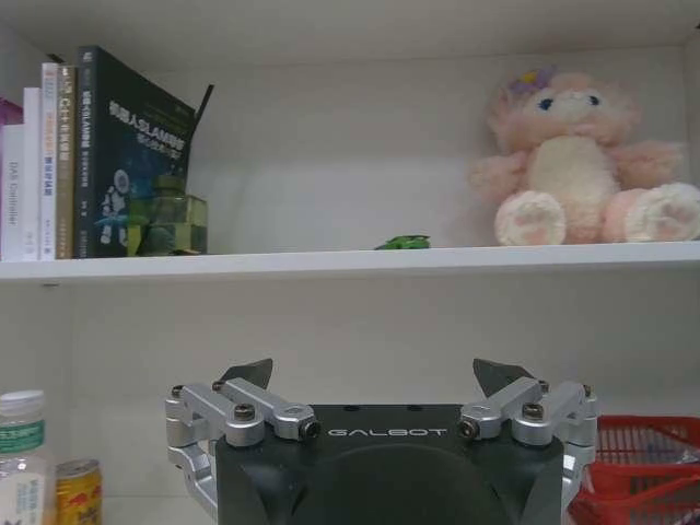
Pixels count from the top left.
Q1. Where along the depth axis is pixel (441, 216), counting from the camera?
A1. Pixel (441, 216) sits about 65.5 centimetres away.

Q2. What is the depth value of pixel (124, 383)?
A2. Maybe 67.1 centimetres.

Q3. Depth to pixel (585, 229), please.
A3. That's 50.0 centimetres.

